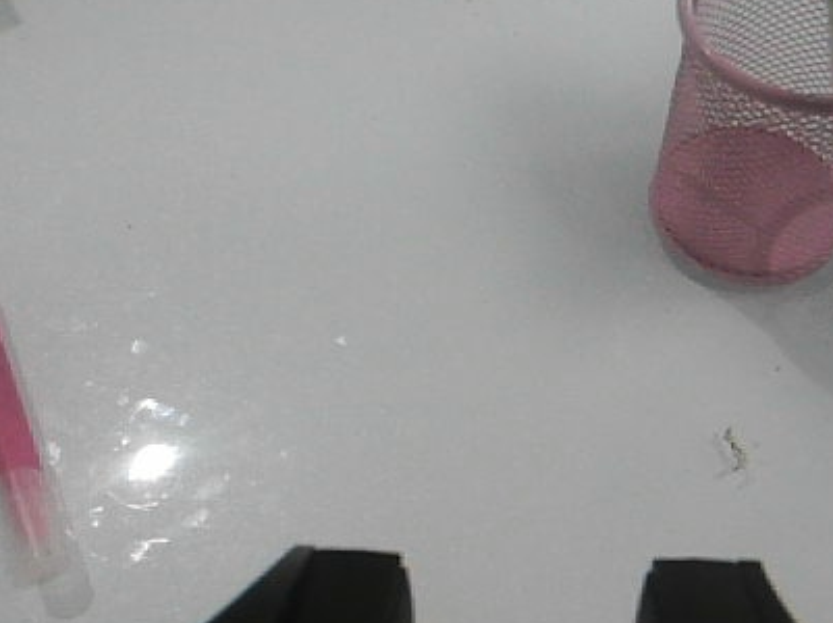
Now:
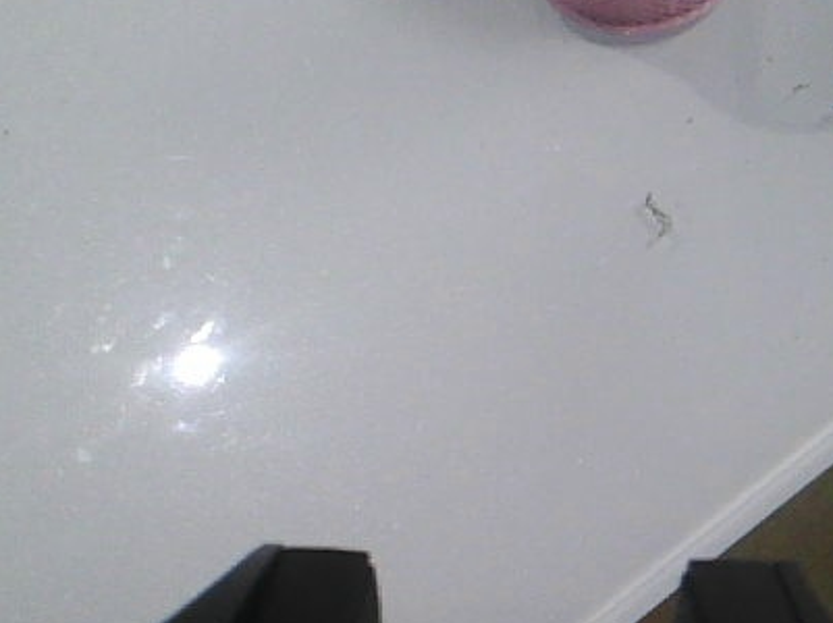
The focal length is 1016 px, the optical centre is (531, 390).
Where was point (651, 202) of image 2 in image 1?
[730, 435]
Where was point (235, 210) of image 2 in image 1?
[321, 354]
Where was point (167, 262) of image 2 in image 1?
[241, 389]
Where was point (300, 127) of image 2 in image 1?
[400, 291]
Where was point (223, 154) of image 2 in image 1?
[320, 299]
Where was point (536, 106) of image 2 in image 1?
[631, 323]
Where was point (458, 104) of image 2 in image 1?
[556, 304]
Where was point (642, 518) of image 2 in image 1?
out of view
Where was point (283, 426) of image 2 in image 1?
hidden
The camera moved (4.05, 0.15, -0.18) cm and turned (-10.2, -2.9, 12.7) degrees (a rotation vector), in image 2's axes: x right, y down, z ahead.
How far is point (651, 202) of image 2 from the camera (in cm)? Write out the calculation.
Same point in image 1: (730, 435)
Lens distortion: small
Without the rotation = (730, 435) rotated by (10.2, 2.9, -12.7) degrees = (771, 202)
Parallax in x = 771 - 651 = 120 px
Pixels from centre = 771 - 531 = 240 px
Depth = (focal length × move right - pixels from centre × move ahead) / parallax = (1016 × 4.05 - 240 × (-0.18)) / 120 = (4114.8 - (-43.2)) / 120 = 4158 / 120 = 34.6 cm
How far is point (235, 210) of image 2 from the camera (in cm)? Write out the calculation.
Same point in image 1: (321, 354)
Lens distortion: small
Without the rotation = (321, 354) rotated by (10.2, 2.9, -12.7) degrees = (348, 215)
Parallax in x = 348 - 235 = 113 px
Pixels from centre = 348 - 531 = -183 px
Depth = (focal length × move right - pixels from centre × move ahead) / parallax = (1016 × 4.05 - (-183) × (-0.18)) / 113 = (4114.8 - 32.94) / 113 = 4081.86 / 113 = 36.1 cm
